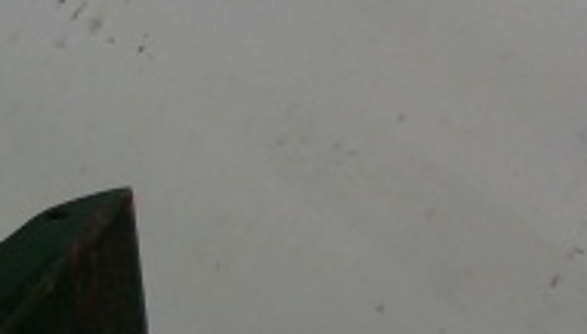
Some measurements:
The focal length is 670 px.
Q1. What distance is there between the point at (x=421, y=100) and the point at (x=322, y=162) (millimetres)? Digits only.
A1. 44

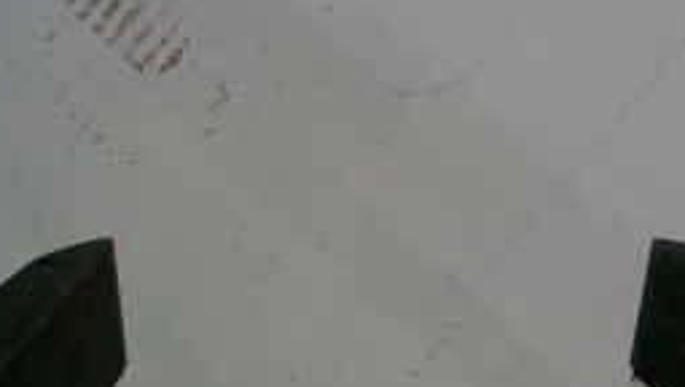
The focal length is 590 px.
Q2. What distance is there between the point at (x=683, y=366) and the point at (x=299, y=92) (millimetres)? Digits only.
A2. 258

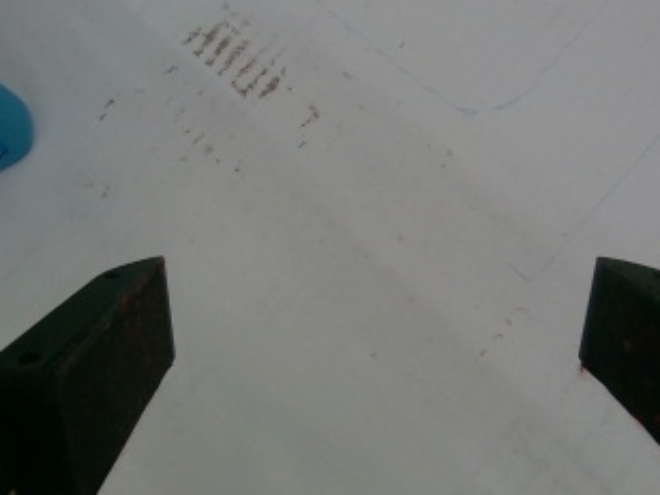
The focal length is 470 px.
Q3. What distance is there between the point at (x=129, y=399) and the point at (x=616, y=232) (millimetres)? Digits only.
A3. 277

